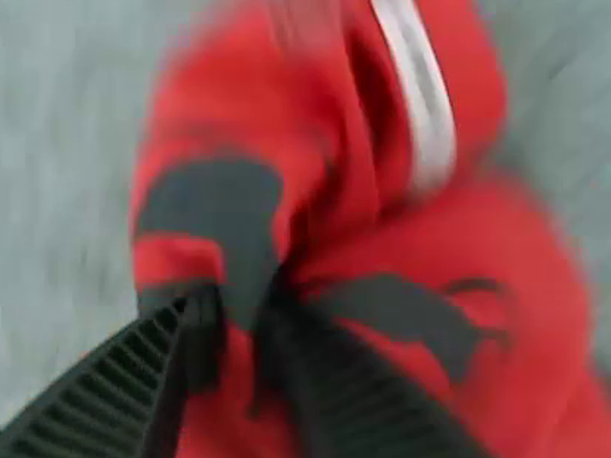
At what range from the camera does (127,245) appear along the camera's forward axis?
23.5cm

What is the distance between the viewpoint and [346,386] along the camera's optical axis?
0.102 meters

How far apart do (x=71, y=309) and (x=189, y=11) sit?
11.7 centimetres

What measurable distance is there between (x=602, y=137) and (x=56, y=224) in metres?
0.198

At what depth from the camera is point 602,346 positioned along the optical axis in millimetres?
243

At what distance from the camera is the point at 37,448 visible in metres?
0.085

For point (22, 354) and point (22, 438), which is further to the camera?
point (22, 354)

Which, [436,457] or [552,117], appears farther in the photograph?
[552,117]

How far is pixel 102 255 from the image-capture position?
0.770 ft

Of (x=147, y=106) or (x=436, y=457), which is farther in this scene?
(x=147, y=106)

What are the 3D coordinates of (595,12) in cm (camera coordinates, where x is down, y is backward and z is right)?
(-7.9, -24.7, 10.5)

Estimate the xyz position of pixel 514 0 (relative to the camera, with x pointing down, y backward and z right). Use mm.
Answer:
(-84, -246, 76)

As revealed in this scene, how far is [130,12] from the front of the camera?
23.9cm

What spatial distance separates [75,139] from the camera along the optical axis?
23.6cm

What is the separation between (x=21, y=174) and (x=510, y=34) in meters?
0.185

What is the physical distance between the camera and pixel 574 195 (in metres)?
0.244

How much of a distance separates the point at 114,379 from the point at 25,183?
156mm
